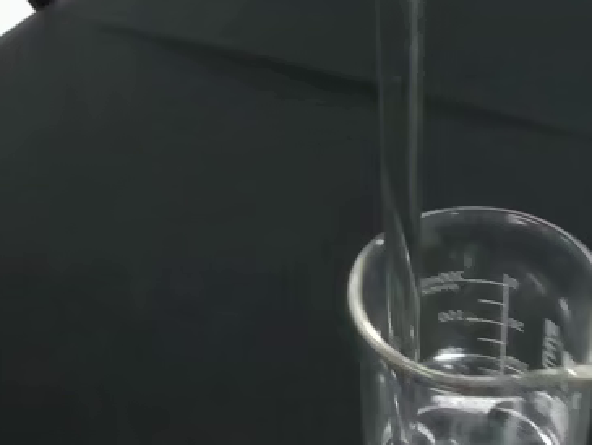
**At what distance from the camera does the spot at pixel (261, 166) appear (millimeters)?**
Around 467 millimeters.

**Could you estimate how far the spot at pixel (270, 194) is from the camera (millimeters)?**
Around 451 millimeters.

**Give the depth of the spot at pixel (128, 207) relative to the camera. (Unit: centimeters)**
Around 45.3 centimeters.

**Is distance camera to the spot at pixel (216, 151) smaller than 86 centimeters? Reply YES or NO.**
YES.

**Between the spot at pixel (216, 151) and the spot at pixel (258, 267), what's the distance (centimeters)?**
Around 8.7 centimeters.

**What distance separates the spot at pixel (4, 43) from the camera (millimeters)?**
Around 579 millimeters.

